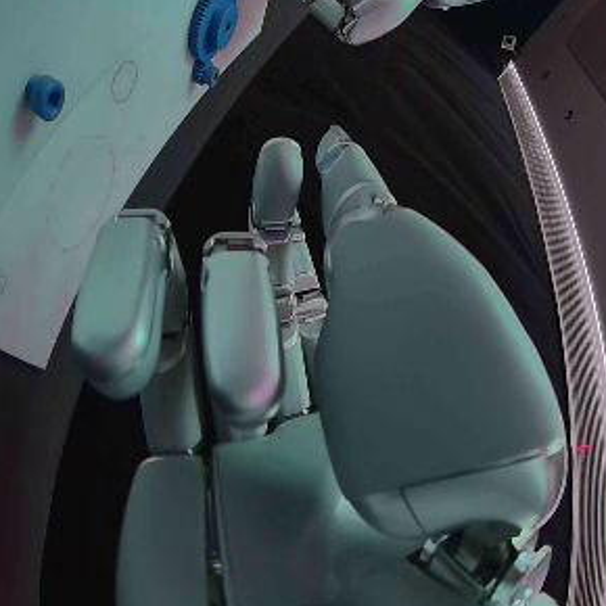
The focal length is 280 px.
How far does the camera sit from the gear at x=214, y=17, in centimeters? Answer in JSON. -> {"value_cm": 17.9}
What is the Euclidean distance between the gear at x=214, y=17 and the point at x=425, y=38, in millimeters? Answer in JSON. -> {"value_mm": 1962}
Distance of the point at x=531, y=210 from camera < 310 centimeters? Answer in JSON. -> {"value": true}
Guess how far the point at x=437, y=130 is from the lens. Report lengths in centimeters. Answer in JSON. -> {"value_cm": 111.6}
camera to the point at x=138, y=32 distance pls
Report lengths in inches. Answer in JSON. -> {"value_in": 4.9}
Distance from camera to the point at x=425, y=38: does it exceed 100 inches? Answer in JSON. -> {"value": false}
